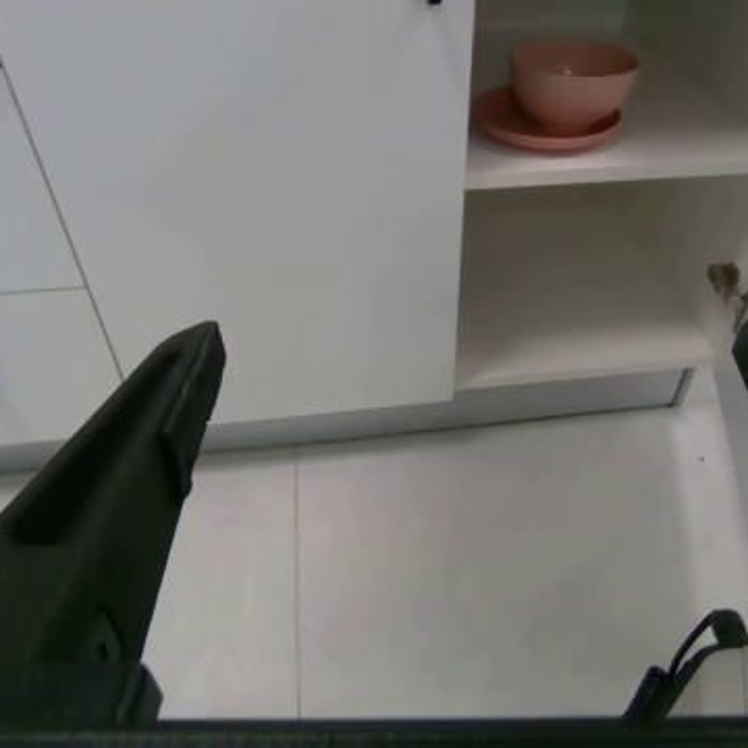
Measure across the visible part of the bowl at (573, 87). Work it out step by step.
Actual size ≈ 12.5 cm
Edge pixels: (512, 87), (630, 87)
Size in pixels = 630 − 512 = 118 px
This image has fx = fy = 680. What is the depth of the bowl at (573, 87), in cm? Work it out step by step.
Distance from the camera = focal length × actual size / size in pixels = 680 × 12.5 / 118 = 72.0 cm
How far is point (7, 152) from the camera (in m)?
0.585
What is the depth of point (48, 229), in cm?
63.5
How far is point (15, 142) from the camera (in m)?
0.581
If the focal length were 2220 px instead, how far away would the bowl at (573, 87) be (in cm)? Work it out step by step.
Distance from the camera = focal length × actual size / size in pixels = 2220 × 12.5 / 118 = 235.2 cm
